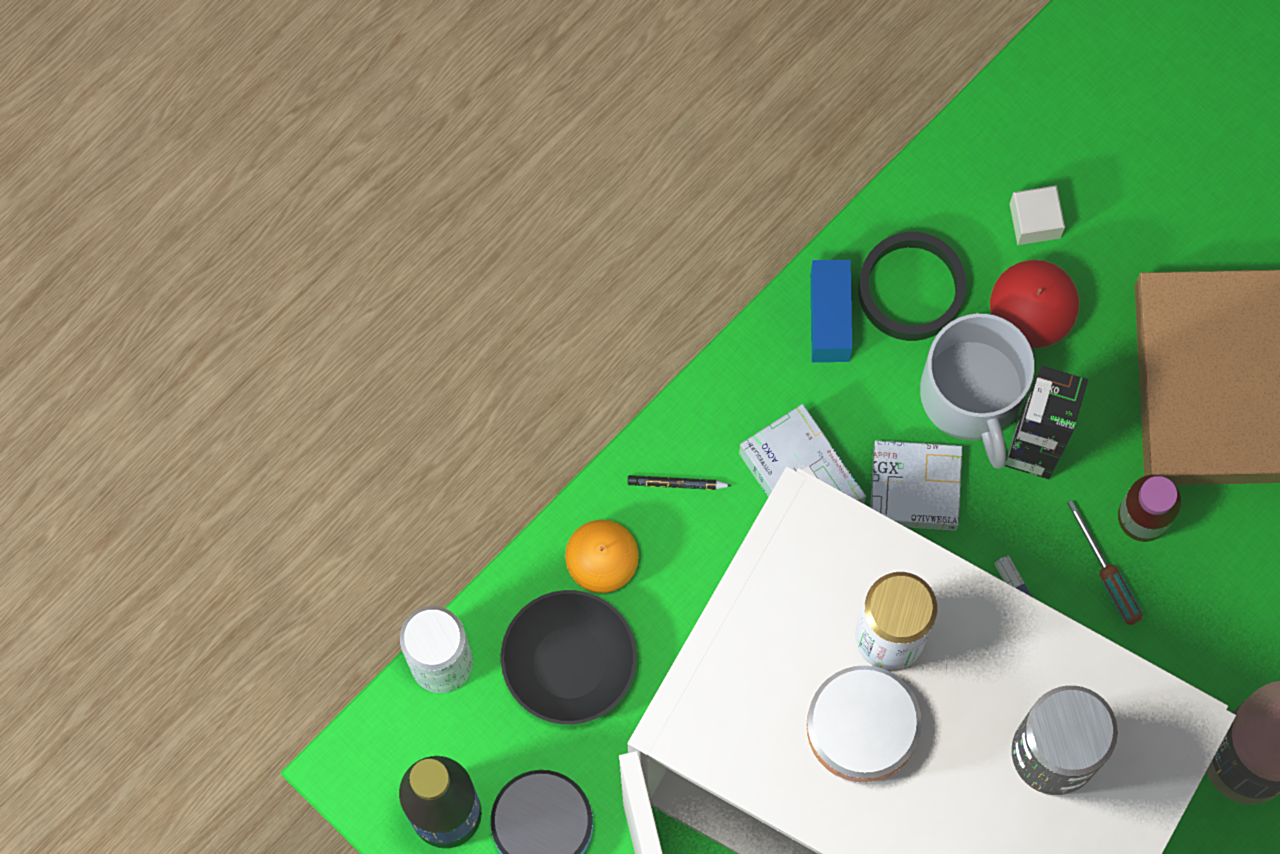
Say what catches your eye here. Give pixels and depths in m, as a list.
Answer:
- bowl [568,657]: 3.053 m
- can [863,724]: 2.687 m

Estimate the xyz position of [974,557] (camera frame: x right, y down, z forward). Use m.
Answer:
(0.285, 0.111, 3.074)

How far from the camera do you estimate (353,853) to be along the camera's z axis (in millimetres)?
3792

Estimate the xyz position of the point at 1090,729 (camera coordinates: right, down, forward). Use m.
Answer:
(0.324, 0.218, 2.597)

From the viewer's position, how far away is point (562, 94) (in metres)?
3.98

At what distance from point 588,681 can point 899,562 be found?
0.40m

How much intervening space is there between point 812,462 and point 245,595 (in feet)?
3.26

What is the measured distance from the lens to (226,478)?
12.734ft

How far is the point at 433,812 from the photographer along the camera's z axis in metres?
2.86

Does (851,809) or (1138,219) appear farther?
(1138,219)

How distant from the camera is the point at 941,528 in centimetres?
307.4

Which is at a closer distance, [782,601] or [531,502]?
[782,601]

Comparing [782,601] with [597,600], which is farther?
[597,600]

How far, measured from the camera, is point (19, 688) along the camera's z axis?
3832mm

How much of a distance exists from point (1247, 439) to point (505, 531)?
3.452 ft

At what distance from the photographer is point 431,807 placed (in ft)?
9.36

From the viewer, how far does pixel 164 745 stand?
12.526 feet

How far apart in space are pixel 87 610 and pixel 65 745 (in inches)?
5.75
